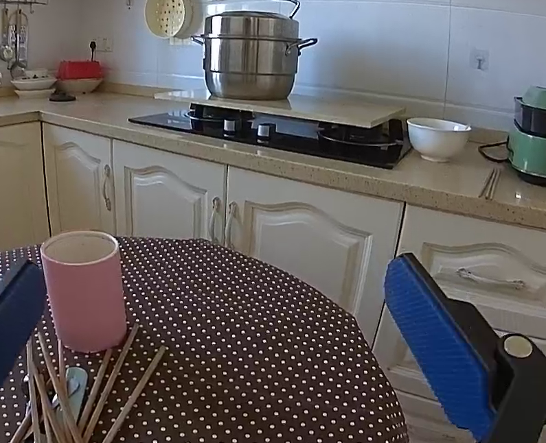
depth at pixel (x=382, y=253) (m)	0.867
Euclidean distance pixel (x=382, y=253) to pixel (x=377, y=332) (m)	0.193
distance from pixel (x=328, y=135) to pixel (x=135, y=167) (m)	0.554
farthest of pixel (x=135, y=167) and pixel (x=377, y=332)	pixel (x=135, y=167)
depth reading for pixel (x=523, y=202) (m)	0.702
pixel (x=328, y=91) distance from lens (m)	1.411
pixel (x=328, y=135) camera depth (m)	1.116
